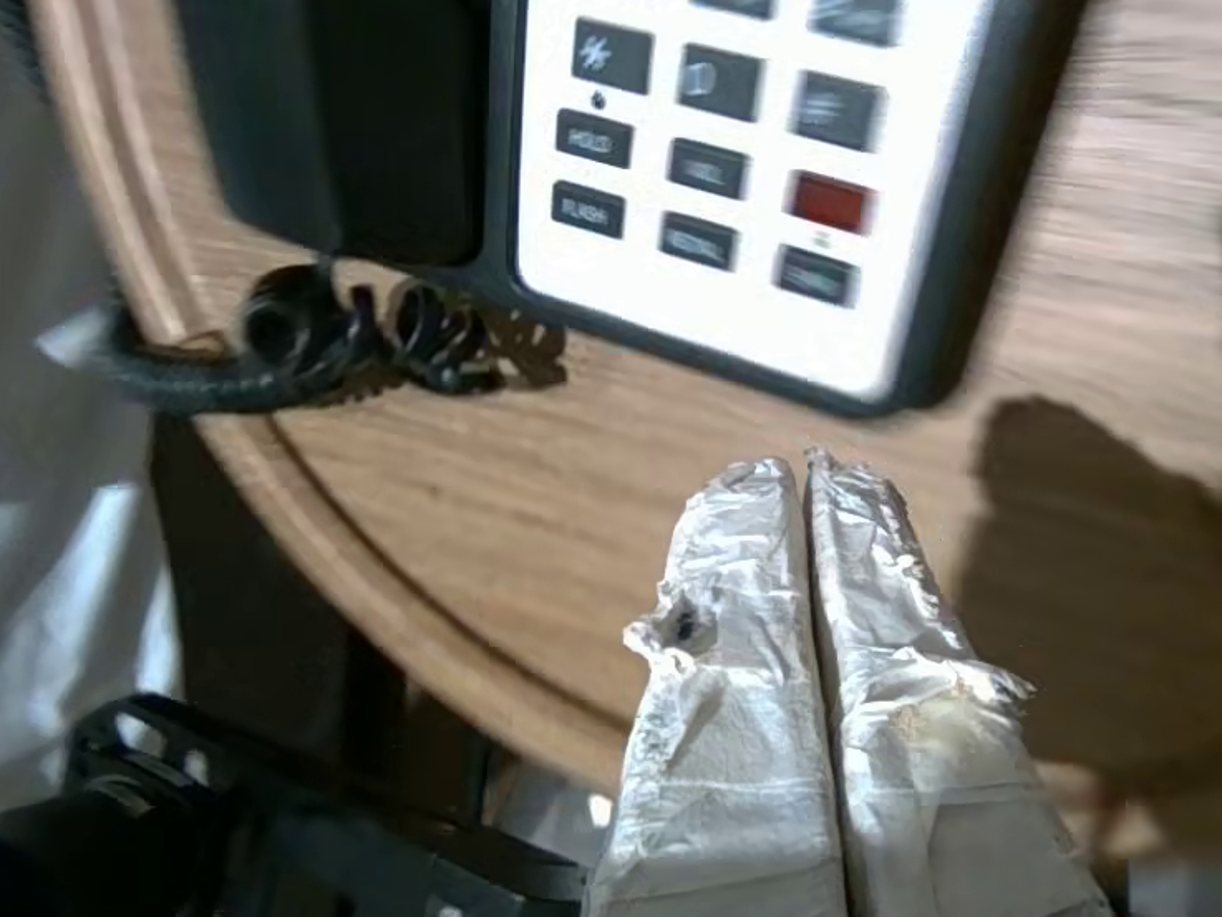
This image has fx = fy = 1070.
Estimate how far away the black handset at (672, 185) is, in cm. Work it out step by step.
Actual span ≈ 13.3 cm
Edges: (223, 185), (1023, 185)
Span in pixels = 1023 - 223 = 800 px
Distance = focal length * actual span / span in pixels = 1070 * 13.3 / 800 = 17.8 cm
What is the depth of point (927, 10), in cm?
14.8
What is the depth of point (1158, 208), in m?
0.170
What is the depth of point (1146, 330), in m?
0.175
